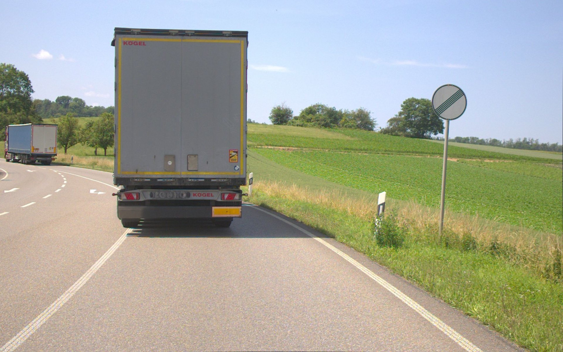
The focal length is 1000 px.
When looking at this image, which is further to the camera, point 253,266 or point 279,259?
point 279,259

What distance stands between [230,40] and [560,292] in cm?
970

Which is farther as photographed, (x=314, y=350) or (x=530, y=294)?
(x=530, y=294)

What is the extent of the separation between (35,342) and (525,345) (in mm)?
4041

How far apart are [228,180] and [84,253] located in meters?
3.78

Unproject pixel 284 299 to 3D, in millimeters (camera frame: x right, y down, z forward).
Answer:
(53, 1417, 11236)

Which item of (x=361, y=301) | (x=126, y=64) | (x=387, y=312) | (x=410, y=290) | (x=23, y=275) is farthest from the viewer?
(x=126, y=64)

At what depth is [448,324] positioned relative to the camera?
9.44 metres

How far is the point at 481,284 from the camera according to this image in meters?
11.8

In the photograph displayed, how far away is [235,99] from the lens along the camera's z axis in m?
18.8

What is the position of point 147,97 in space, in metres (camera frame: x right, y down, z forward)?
(-2.45, -1.38, 18.60)

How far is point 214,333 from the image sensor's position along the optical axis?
348 inches

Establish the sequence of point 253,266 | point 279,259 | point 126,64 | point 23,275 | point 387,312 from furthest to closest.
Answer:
point 126,64 > point 279,259 > point 253,266 > point 23,275 > point 387,312

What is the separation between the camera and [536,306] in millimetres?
10160

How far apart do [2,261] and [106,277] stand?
266cm

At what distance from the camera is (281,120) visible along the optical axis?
18909 millimetres

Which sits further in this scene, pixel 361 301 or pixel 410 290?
pixel 410 290

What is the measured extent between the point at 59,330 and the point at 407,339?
306 cm

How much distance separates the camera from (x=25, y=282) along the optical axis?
40.3ft

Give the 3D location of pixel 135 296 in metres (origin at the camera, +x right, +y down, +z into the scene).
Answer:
(-1.60, 1.36, 11.11)

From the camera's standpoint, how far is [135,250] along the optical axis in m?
16.6

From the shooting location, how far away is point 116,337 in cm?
874

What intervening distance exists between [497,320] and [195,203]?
12.6 m
